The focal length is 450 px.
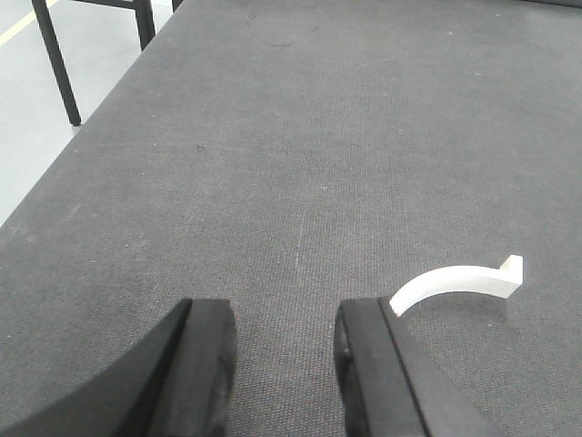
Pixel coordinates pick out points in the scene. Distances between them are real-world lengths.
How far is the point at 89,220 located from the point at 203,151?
125 millimetres

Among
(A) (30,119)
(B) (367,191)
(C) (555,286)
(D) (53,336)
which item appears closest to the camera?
(D) (53,336)

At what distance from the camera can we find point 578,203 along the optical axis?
0.42 metres

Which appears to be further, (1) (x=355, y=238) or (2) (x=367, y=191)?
(2) (x=367, y=191)

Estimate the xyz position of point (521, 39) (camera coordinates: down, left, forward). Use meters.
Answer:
(-0.233, -0.356, 0.666)

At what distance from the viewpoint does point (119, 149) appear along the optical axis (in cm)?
44.0

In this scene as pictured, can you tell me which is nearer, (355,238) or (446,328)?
(446,328)

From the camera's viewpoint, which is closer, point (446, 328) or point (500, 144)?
point (446, 328)

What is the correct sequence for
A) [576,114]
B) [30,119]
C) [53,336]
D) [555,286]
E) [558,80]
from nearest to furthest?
1. [53,336]
2. [555,286]
3. [576,114]
4. [558,80]
5. [30,119]

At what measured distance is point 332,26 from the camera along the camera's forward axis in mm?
664

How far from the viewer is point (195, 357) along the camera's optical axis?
0.09m

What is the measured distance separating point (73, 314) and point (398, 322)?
276mm

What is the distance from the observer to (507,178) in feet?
1.43

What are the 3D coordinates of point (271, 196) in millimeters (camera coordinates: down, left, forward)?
(-3, 6, 402)

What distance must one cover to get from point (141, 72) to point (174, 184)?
0.21m

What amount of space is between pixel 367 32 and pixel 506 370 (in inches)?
19.85

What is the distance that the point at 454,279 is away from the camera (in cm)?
32.4

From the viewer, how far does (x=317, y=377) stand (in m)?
0.29

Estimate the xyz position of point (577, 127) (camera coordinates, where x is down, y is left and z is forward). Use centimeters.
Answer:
(-8.1, -33.5, 50.9)

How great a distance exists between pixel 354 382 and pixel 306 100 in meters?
0.46

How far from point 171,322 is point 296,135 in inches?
15.28

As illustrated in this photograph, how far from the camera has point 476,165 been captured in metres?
0.45

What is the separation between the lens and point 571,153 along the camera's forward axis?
47.3cm
